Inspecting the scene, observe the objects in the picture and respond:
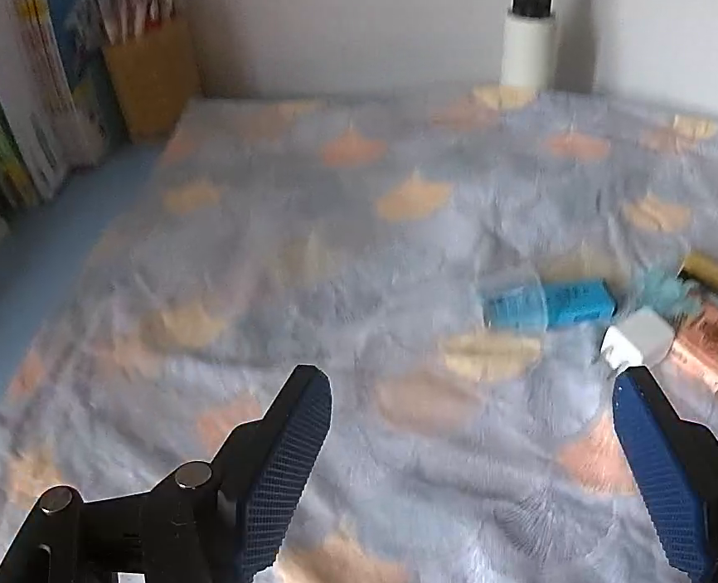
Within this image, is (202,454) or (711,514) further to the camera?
(202,454)

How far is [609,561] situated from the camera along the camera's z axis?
180 millimetres

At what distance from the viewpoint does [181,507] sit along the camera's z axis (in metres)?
0.071

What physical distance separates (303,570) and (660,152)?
0.408 m

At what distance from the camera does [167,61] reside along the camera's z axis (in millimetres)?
442

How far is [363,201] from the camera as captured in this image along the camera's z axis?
0.375m

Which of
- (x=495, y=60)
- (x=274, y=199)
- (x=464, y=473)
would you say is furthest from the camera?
(x=495, y=60)

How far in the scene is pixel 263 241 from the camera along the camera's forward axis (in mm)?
357

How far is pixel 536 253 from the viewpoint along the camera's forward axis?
1.024ft

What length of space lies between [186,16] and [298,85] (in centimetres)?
15.4

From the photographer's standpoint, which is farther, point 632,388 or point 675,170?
point 675,170

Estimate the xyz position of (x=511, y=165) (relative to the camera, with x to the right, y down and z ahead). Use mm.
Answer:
(112, -93, 356)

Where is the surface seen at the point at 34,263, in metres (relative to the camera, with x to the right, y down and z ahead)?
(-0.288, -0.016, 0.381)

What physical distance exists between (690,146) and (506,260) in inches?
9.22

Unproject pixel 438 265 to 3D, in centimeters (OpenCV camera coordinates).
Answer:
(5.0, -1.6, 31.7)

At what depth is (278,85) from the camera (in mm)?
514

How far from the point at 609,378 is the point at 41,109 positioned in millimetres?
526

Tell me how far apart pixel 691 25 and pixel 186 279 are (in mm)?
488

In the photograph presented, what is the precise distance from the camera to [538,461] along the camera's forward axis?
0.724 ft

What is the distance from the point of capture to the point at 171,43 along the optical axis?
16.98 inches

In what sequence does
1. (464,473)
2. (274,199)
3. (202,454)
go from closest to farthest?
(464,473)
(202,454)
(274,199)

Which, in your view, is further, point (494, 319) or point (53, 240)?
point (53, 240)

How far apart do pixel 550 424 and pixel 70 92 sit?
19.41 inches
